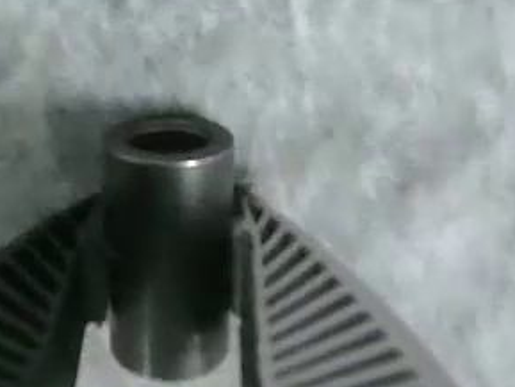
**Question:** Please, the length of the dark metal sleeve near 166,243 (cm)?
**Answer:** 3.8

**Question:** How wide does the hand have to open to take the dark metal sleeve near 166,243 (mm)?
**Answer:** 18

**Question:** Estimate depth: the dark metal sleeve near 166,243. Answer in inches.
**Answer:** 4.2

